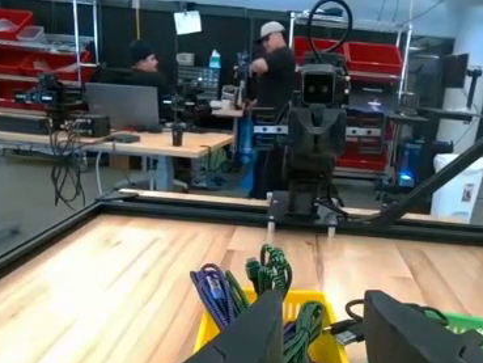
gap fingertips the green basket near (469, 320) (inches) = 13
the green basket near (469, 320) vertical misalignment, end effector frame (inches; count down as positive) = 6
